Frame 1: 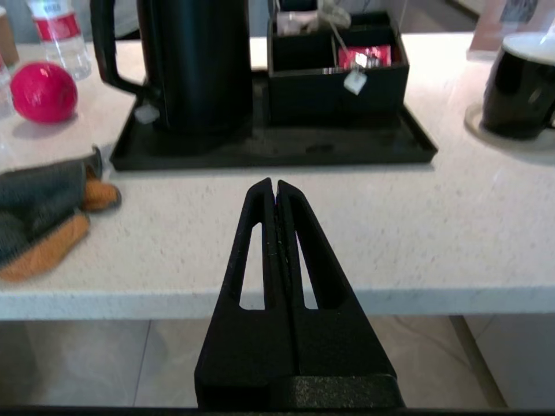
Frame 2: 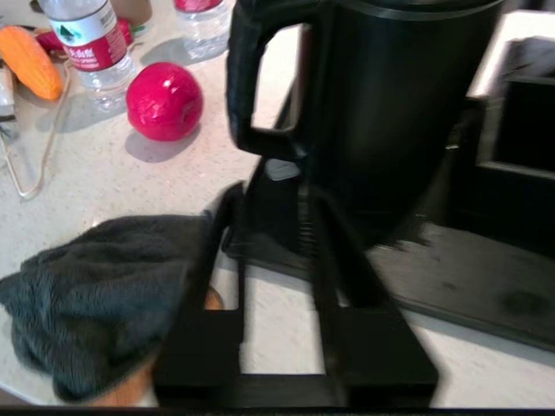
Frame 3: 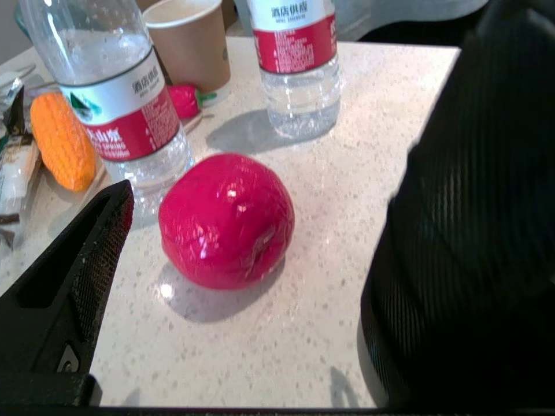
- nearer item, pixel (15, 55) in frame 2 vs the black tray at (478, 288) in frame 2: black tray at (478, 288) in frame 2
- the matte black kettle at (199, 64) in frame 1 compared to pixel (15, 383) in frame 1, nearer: matte black kettle at (199, 64) in frame 1
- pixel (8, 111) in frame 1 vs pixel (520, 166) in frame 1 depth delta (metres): 0.068
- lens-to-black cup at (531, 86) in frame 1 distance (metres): 0.435
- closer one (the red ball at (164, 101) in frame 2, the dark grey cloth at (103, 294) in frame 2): dark grey cloth
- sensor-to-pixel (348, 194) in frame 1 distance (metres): 0.387
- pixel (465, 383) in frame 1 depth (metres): 1.104
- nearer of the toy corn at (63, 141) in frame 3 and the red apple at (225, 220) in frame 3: red apple
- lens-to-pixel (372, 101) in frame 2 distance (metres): 0.247
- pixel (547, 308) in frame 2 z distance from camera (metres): 0.302
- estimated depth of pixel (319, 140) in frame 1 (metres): 0.446
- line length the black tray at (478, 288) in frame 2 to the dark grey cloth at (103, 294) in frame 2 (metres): 0.292
